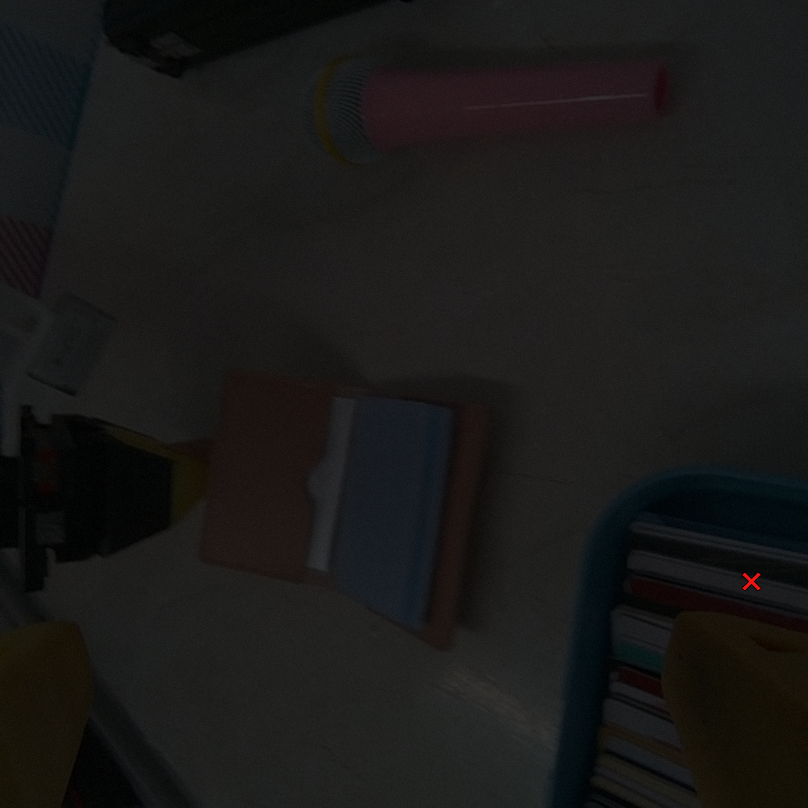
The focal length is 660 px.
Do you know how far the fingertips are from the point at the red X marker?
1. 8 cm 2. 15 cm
2. 15 cm

